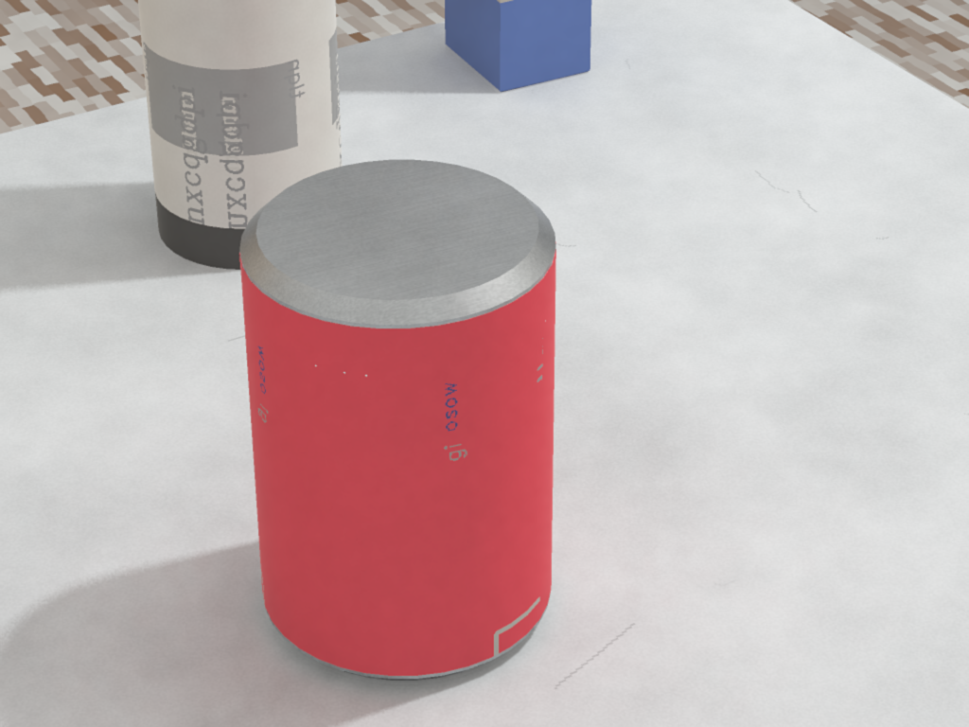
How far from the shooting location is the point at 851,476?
0.673 meters

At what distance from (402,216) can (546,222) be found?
1.34 inches

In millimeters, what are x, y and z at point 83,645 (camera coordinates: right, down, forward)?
(-101, 71, 613)

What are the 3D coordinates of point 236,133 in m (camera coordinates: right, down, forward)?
(-0.076, -0.070, 0.741)

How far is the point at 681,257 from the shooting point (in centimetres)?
77.3

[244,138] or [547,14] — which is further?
[547,14]

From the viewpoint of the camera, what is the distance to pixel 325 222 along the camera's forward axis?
57.0cm

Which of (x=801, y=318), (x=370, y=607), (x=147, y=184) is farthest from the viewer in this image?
(x=147, y=184)

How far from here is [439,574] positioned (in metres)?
0.579

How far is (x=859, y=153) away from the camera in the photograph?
2.727ft

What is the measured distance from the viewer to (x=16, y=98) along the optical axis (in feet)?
8.822

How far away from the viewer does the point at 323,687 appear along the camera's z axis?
599 mm

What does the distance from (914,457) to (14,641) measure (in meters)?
0.251

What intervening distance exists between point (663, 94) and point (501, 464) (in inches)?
12.86

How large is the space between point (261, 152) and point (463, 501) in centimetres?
21.0

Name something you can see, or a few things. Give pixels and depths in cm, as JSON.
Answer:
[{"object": "can", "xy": [402, 415], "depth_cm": 55.3}]

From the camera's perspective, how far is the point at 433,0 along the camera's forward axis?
290.3 centimetres

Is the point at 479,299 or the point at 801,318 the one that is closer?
the point at 479,299
